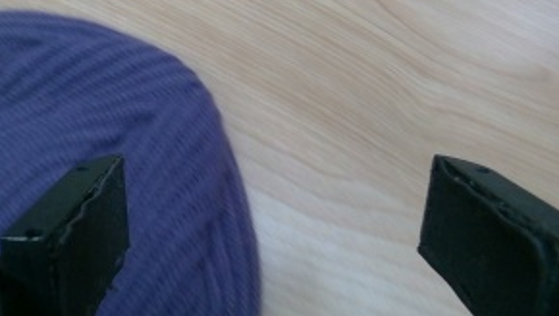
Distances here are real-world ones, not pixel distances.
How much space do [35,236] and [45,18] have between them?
14.0 centimetres

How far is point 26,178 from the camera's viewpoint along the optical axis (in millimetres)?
147

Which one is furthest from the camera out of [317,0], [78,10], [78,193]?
[317,0]

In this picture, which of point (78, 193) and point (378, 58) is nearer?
point (78, 193)

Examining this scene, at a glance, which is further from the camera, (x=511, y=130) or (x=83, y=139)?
(x=511, y=130)

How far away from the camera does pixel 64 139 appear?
0.503 feet

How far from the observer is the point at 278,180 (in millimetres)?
169

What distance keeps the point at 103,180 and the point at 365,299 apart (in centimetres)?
11.3

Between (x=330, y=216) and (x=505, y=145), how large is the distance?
0.286ft

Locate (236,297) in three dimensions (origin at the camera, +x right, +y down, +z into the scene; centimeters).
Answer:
(-1.5, 4.9, 14.7)

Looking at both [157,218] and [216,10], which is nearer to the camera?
[157,218]

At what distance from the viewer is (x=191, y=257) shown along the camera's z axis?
0.146m

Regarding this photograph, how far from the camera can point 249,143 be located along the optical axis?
0.563 feet

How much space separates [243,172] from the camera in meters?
0.167

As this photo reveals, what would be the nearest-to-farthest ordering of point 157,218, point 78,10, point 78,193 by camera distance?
1. point 78,193
2. point 157,218
3. point 78,10

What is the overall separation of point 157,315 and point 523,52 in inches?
7.97

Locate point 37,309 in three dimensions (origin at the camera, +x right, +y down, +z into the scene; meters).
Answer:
(-0.038, 0.024, 0.062)

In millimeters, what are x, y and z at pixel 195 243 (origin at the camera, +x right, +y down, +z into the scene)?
(-30, 31, 147)

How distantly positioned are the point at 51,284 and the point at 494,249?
0.075 meters

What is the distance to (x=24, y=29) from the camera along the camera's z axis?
0.529 feet

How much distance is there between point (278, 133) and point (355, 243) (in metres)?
0.053

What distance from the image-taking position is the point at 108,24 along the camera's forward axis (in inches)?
7.05

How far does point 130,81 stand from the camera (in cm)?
16.3
